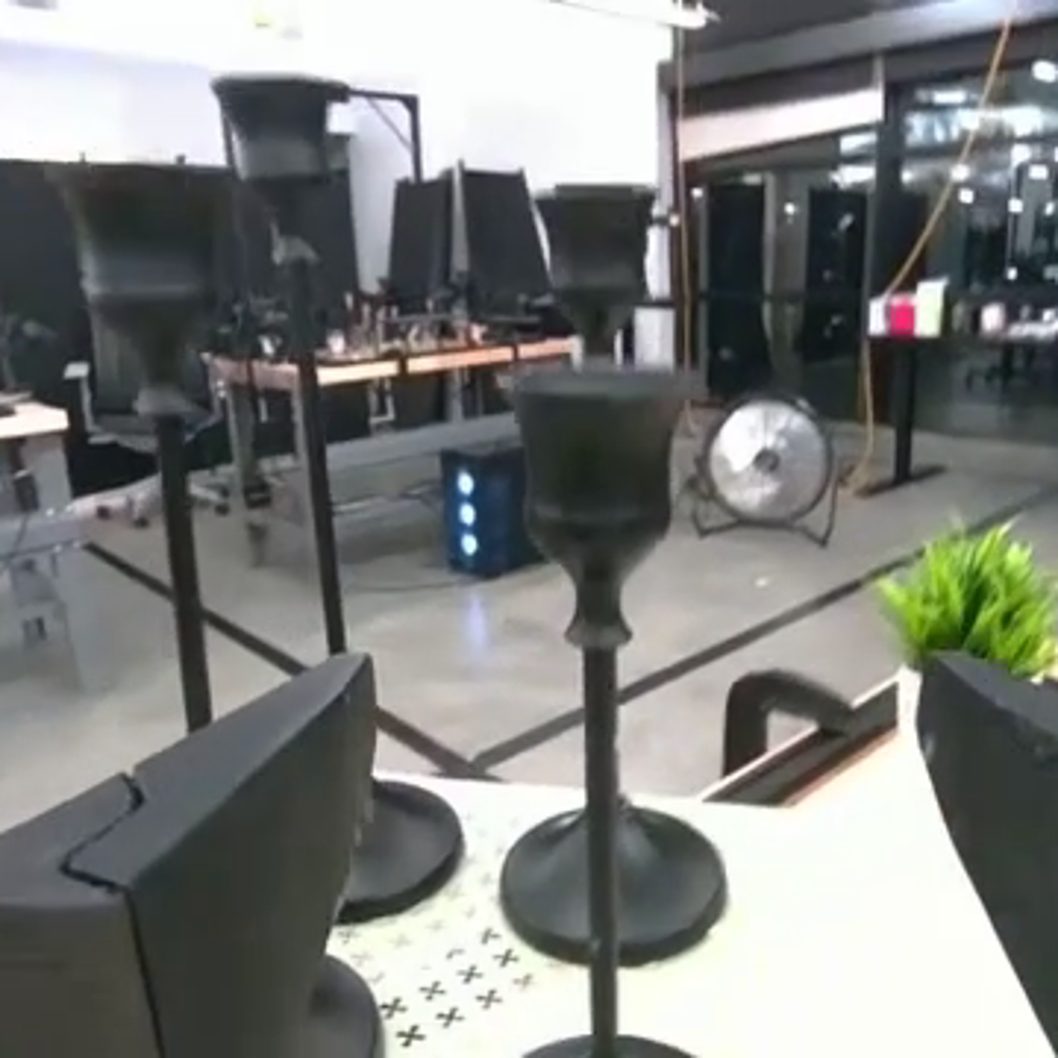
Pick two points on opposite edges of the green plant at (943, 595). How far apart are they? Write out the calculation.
Actual size ≈ 11.1 cm
Endpoints: (876, 590), (1055, 605)
Apparent size = √((1055 − 876)² + (605 − 590)²) = 180 px
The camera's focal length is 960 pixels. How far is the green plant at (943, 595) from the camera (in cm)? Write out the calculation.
Distance = focal length × actual size / apparent size = 960 × 11.1 / 180 = 59.2 cm
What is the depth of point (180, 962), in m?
0.07
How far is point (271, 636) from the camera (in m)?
3.08
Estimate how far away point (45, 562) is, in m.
2.69
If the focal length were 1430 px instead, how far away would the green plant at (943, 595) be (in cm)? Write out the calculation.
Distance = focal length × actual size / apparent size = 1430 × 11.1 / 180 = 88.2 cm
